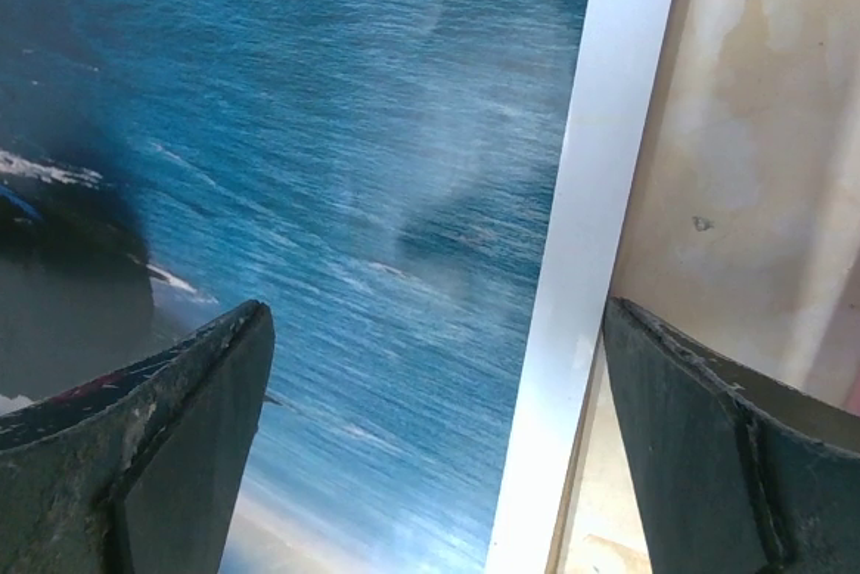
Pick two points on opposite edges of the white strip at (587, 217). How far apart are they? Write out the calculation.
Actual span ≈ 1.6 cm
Edge pixels: (552, 211), (621, 224)
Span in pixels = √((621 − 552)² + (224 − 211)²) = 70 px
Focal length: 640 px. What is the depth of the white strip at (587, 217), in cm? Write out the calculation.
Distance from the camera = focal length × actual span / span in pixels = 640 × 1.6 / 70 = 14.6 cm
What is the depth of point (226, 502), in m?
0.118
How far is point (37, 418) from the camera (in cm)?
8.1
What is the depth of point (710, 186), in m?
0.132
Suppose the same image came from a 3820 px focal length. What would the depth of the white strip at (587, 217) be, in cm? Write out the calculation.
Distance from the camera = focal length × actual span / span in pixels = 3820 × 1.6 / 70 = 87.3 cm
